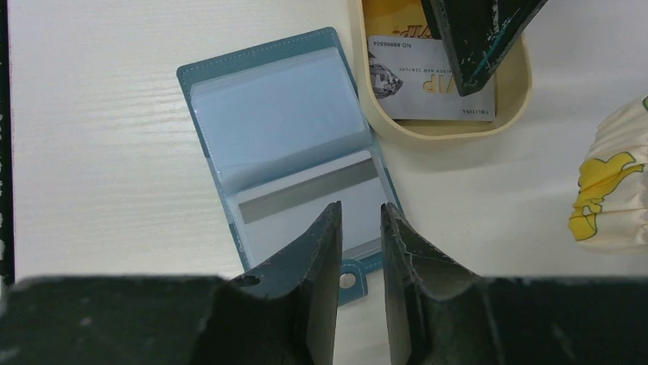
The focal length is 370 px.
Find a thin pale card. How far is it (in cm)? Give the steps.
Location: (413, 81)
Edges: (430, 118), (432, 39)
Span in pixels = √((432 − 430)² + (118 − 39)²) = 79 px
True span ≈ 5.4 cm
Distance from the camera = focal length × true span ÷ span in pixels = 370 × 5.4 ÷ 79 = 25.3 cm
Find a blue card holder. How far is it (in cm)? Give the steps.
Location: (291, 146)
Edges: (220, 199), (377, 145)
Span in pixels = √((377 − 220)² + (199 − 145)²) = 166 px
True span ≈ 10.1 cm
Distance from the camera = focal length × true span ÷ span in pixels = 370 × 10.1 ÷ 166 = 22.5 cm
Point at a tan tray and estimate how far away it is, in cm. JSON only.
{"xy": [405, 131], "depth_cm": 22.0}
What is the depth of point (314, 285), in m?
0.071
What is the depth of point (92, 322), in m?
0.032
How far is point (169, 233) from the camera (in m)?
0.220
